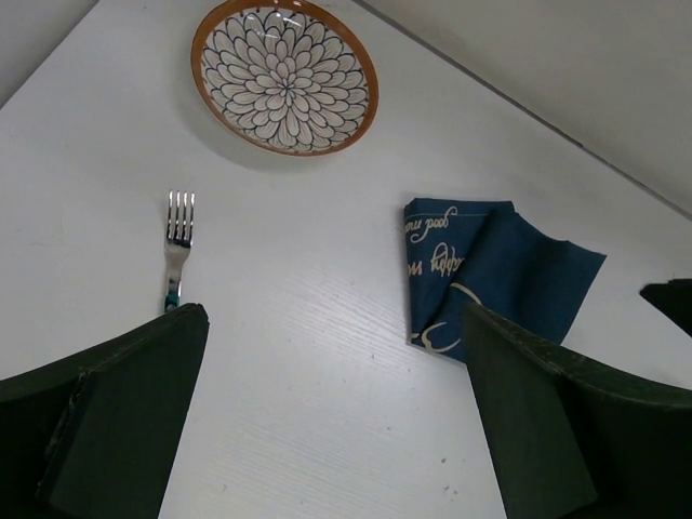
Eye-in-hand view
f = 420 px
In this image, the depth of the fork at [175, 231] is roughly 403 millimeters.
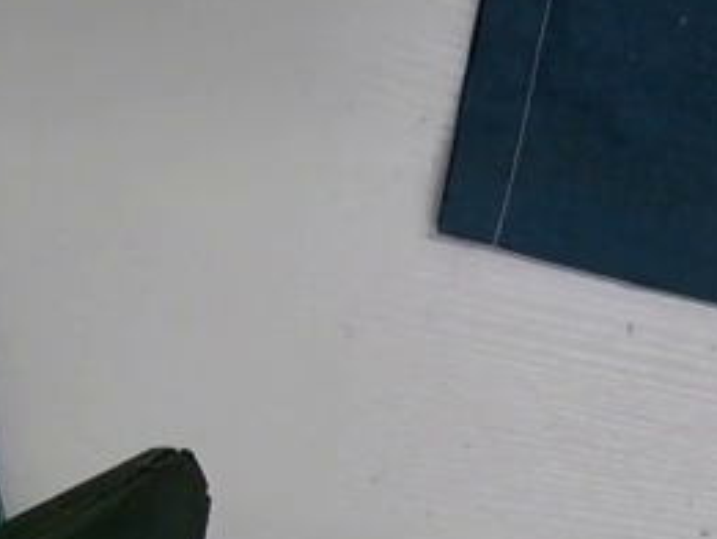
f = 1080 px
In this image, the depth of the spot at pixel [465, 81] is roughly 335 millimeters.
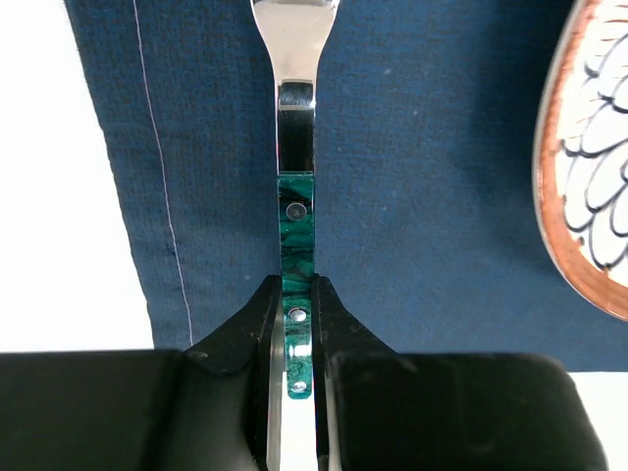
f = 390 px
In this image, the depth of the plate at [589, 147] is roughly 133 millimeters.
